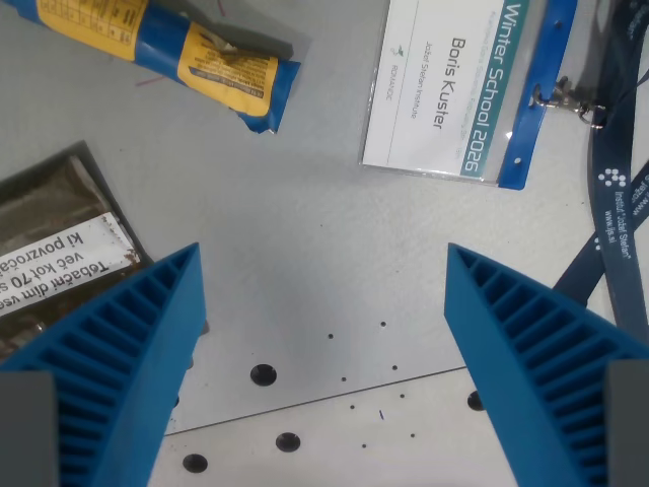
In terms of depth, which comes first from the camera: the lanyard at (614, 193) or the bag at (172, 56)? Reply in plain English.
The bag is closer.

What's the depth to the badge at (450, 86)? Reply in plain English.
It's about 13.5 inches away.

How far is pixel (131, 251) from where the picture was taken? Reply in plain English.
14.8 inches, roughly.

